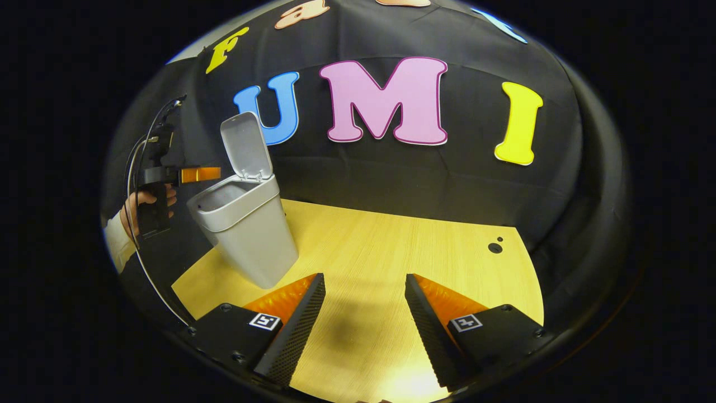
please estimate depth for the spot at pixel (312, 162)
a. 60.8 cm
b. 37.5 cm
a. 60.8 cm
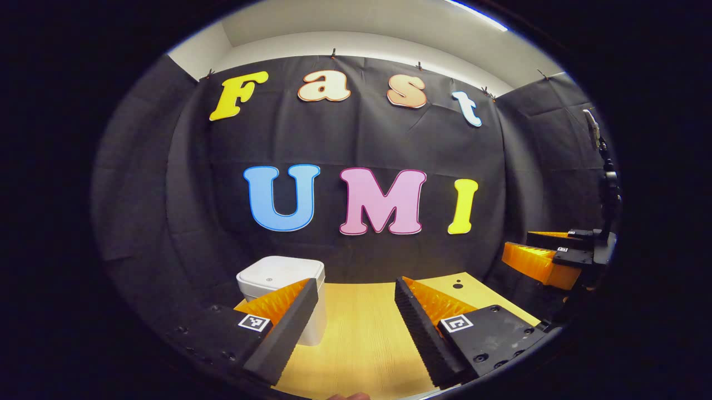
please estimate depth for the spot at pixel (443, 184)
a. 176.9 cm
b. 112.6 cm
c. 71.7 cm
c. 71.7 cm
